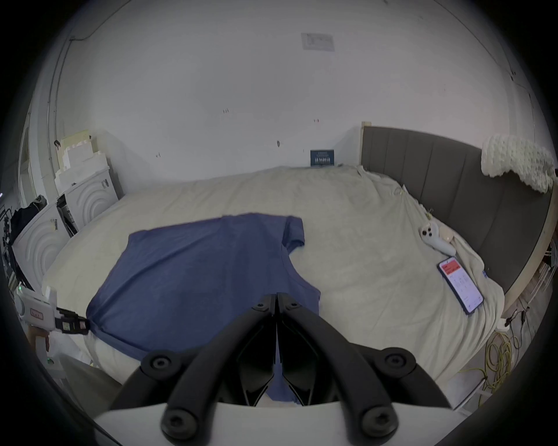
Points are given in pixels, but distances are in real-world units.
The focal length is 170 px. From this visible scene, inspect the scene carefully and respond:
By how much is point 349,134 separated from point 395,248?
1.00 m

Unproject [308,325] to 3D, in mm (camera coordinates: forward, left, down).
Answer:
(68, -14, 48)

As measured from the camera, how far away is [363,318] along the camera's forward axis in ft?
0.78

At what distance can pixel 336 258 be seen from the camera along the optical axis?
366 millimetres

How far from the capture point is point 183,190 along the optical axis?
2.986ft

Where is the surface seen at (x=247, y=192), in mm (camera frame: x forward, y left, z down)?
(741, 145, -141)

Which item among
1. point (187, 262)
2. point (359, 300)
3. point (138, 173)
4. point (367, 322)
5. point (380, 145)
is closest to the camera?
point (367, 322)

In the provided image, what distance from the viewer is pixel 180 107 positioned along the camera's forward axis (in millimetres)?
875

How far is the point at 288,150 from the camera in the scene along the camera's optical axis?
3.623ft

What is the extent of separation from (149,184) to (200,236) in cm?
124.0

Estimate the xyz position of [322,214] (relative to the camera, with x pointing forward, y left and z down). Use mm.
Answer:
(527, -139, -30)

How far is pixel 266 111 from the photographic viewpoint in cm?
95.4

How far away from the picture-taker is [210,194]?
2.544ft

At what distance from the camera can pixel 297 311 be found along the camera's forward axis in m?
0.08

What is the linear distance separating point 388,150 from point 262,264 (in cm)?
83.0

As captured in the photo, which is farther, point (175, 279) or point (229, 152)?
point (229, 152)

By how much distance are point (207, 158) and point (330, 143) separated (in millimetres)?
918

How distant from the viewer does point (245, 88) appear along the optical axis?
0.85 m

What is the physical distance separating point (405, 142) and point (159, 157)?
1.65 meters

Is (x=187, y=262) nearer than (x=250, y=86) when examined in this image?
Yes

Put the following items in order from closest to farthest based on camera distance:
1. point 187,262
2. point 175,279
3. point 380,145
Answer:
1. point 175,279
2. point 187,262
3. point 380,145

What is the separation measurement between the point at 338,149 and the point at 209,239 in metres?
1.08

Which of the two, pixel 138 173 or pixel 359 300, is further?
pixel 138 173
